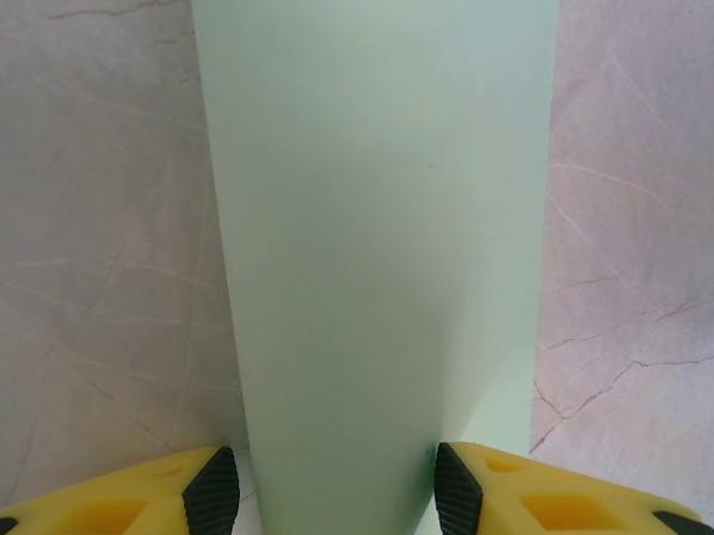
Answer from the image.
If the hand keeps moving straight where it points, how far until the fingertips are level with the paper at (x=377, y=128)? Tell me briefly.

Roughly 23 millimeters ahead of the tips.

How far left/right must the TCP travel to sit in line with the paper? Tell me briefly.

Roughly 9 millimeters right.

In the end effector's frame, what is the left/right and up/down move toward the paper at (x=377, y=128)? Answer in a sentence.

You'd move 9 millimeters right and 61 millimeters up.

